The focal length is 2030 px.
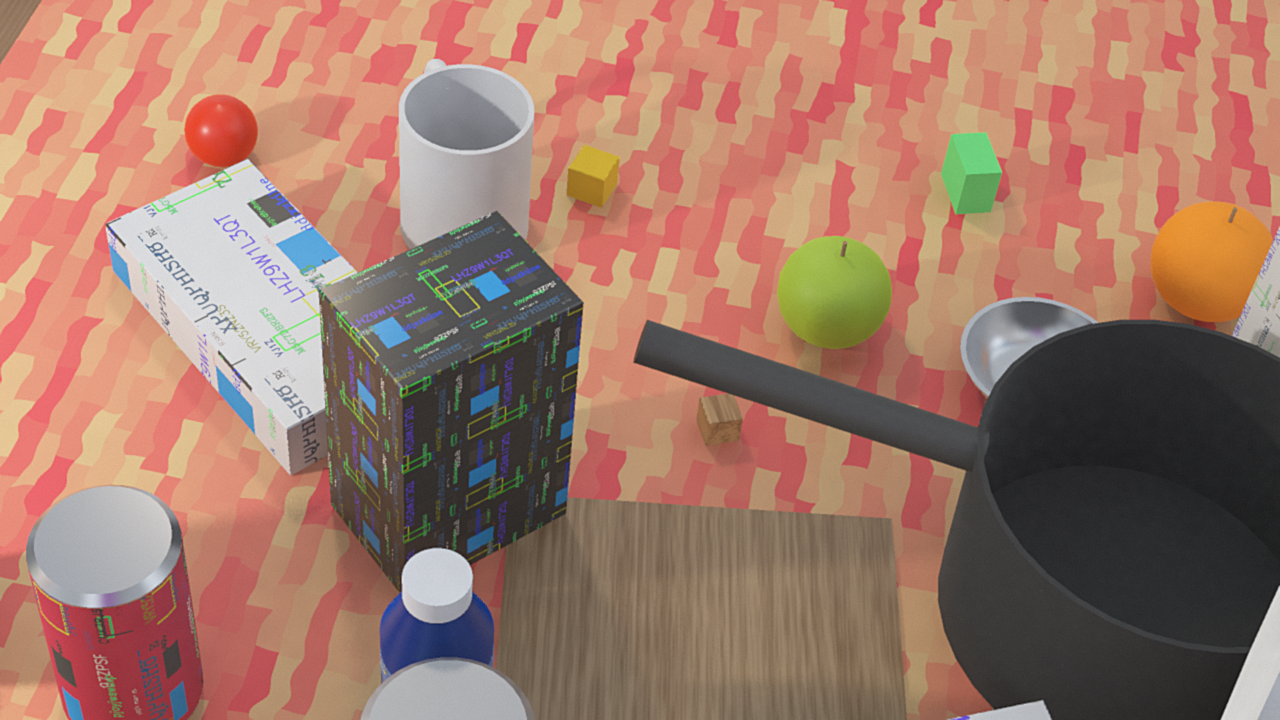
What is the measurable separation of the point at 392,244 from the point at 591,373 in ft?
0.488

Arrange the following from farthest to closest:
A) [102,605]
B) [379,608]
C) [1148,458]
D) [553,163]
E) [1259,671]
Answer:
[553,163], [1148,458], [379,608], [102,605], [1259,671]

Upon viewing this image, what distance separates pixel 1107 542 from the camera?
3.510ft

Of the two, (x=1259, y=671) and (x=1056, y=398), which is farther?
(x=1056, y=398)

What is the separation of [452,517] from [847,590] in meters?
0.208

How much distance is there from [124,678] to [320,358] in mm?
226

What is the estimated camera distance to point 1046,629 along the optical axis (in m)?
0.932

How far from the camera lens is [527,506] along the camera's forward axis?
3.372ft

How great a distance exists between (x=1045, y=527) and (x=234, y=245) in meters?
0.464

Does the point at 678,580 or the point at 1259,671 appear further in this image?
the point at 678,580

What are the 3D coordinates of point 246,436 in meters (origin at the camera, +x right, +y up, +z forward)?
(-0.209, -0.041, 1.077)

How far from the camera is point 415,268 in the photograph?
0.942 metres

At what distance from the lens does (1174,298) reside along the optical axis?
3.824 ft

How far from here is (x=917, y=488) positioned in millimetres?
1089

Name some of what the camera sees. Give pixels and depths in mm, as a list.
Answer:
- box (239, 299): 1089 mm
- mug (463, 124): 1181 mm

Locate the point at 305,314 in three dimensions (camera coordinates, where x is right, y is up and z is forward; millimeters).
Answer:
(-179, 24, 1086)

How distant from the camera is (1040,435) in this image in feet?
3.515

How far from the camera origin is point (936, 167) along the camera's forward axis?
126.0cm
